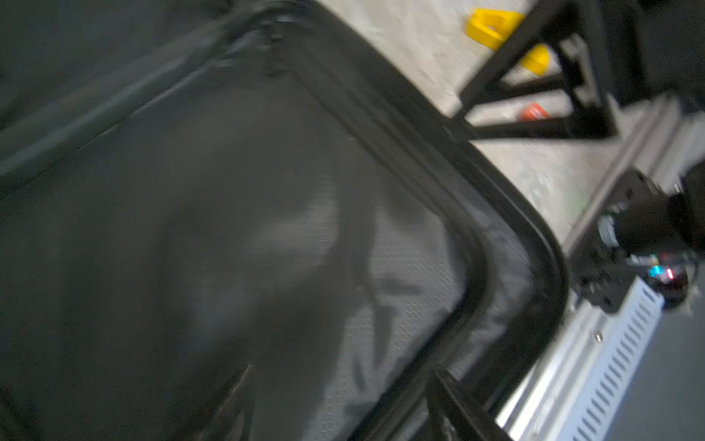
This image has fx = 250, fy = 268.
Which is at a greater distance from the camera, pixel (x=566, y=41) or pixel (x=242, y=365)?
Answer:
pixel (x=242, y=365)
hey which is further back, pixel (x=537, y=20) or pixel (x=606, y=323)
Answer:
pixel (x=606, y=323)
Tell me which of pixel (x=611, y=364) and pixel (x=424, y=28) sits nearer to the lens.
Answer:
pixel (x=611, y=364)
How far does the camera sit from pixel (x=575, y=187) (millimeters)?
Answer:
325 mm
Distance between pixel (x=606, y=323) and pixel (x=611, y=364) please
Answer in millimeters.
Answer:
40 mm
